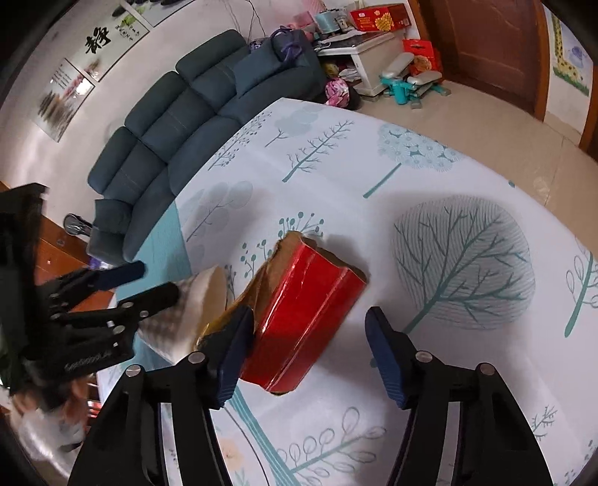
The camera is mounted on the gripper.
Query: Point to a red box. It may not be in the frame, in which case answer "none".
Result: [302, 322]
Query: Work out how far point [204, 117] is from the camera's viewpoint.
Result: 134.9 cm
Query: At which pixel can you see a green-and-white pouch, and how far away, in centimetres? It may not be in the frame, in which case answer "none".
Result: none
Query: Compared with point [304, 129], is point [410, 355] farther from the camera?
Result: No
